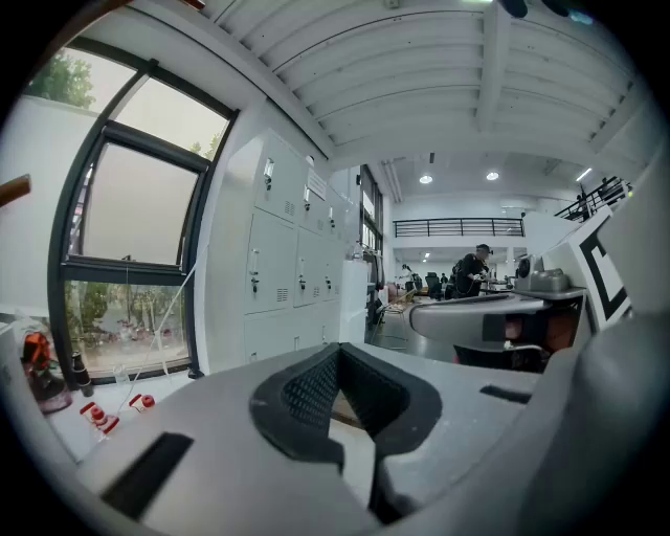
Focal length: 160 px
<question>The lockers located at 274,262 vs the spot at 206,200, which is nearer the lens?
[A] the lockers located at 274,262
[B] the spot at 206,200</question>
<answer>[A]</answer>
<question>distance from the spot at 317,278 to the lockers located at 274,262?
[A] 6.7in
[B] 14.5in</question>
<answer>[B]</answer>
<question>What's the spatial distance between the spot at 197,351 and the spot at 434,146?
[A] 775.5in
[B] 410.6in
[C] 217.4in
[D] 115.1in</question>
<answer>[D]</answer>
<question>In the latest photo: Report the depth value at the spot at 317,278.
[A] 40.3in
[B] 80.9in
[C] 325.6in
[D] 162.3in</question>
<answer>[A]</answer>
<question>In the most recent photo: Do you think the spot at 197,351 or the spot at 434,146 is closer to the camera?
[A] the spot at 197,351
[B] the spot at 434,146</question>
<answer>[A]</answer>
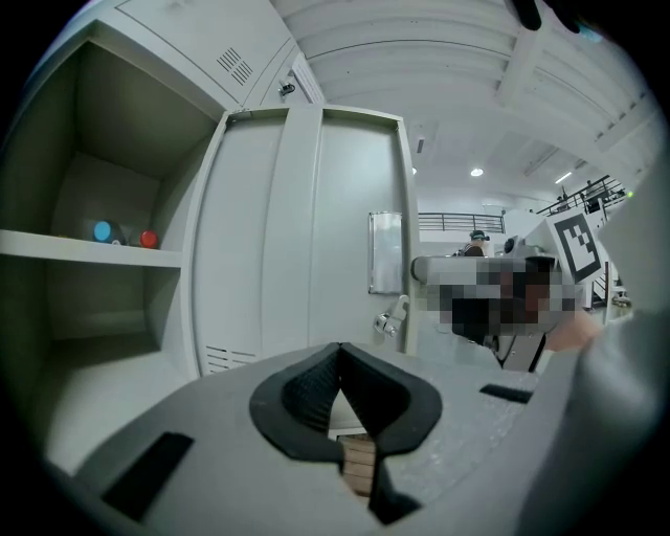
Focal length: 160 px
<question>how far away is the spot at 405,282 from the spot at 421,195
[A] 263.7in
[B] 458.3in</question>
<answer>[A]</answer>
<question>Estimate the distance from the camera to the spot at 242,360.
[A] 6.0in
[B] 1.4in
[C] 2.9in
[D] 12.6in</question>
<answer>[A]</answer>
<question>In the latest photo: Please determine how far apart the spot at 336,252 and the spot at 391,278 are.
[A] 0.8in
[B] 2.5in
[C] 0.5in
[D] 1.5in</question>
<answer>[B]</answer>
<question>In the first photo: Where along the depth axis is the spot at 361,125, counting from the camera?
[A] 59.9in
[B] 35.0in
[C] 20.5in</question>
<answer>[A]</answer>
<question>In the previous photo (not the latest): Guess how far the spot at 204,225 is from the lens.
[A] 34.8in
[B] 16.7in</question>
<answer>[A]</answer>
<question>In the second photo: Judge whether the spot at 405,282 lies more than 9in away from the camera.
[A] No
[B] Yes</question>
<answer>[A]</answer>
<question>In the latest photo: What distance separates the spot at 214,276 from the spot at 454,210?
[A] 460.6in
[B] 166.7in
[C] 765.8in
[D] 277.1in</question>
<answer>[D]</answer>
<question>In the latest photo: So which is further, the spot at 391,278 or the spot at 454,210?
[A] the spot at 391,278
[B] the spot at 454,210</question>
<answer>[B]</answer>
